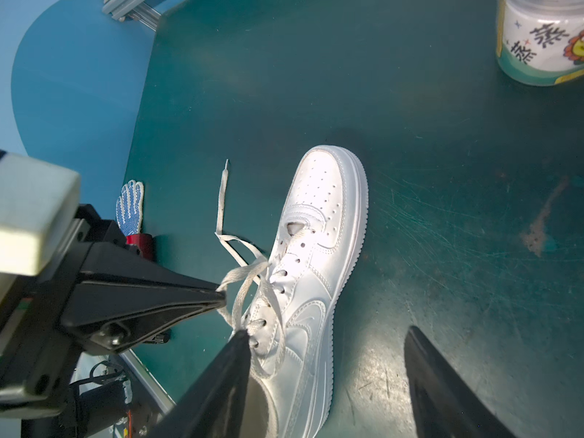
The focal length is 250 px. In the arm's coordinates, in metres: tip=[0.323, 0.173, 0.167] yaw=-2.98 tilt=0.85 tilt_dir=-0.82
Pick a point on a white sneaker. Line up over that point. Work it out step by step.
White sneaker: at (306, 269)
Going straight down, the gripper lands at: (411, 290)
Gap right in the picture ≈ -0.069 m
Gap up in the picture ≈ 0.018 m
Picture right, in the arm's axes = (cos(yaw), sin(yaw)) = (cos(-2.98), sin(-2.98)) = (-0.987, -0.161)
Picture up, in the arm's axes = (-sin(yaw), cos(yaw)) = (0.161, -0.987)
Move = gap right × picture right + gap up × picture up = -0.069 × (-0.987, -0.161) + 0.018 × (0.161, -0.987) = (0.071, -0.007) m
New position = tip + move = (0.323, 0.173) + (0.071, -0.007) = (0.394, 0.166) m
Distance to move = √(0.071² + (-0.007)²) = 0.071 m
Already lined up (within 0.02 m)? 0.071 ≥ 0.02, so no
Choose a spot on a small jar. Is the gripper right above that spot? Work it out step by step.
Small jar: at (562, 38)
Going straight down, the gripper lands at: (411, 290)
Gap right in the picture ≈ 0.114 m
Gap up in the picture ≈ 0.152 m
Picture right, in the arm's axes = (cos(yaw), sin(yaw)) = (cos(-2.98), sin(-2.98)) = (-0.987, -0.161)
Picture up, in the arm's axes = (-sin(yaw), cos(yaw)) = (0.161, -0.987)
Move = gap right × picture right + gap up × picture up = 0.114 × (-0.987, -0.161) + 0.152 × (0.161, -0.987) = (-0.088, -0.168) m
New position = tip + move = (0.323, 0.173) + (-0.088, -0.168) = (0.235, 0.005) m
Distance to move = √((-0.088)² + (-0.168)²) = 0.190 m
Lined up (within 0.02 m)? 0.190 ≥ 0.02, so no
